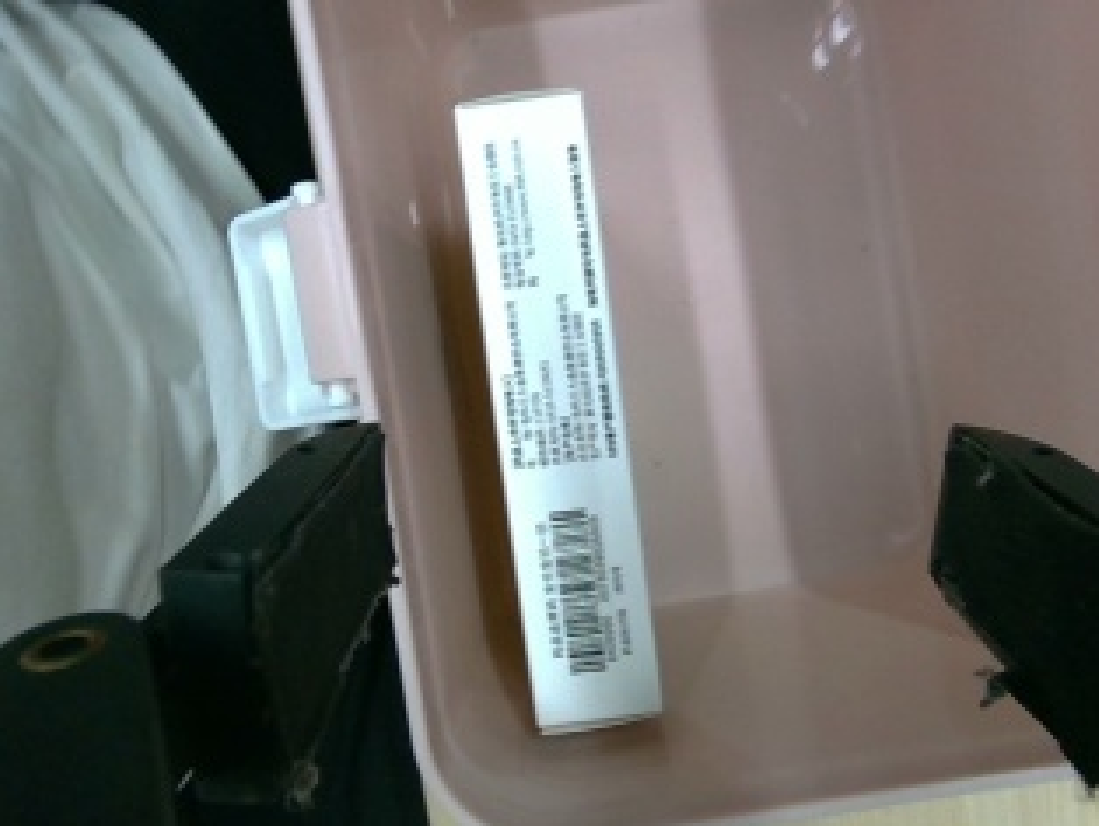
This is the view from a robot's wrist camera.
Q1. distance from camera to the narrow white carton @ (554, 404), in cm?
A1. 16.8 centimeters.

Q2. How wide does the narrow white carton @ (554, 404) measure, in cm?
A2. 2.9 centimeters.

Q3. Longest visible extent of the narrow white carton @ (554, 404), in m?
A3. 0.141 meters.

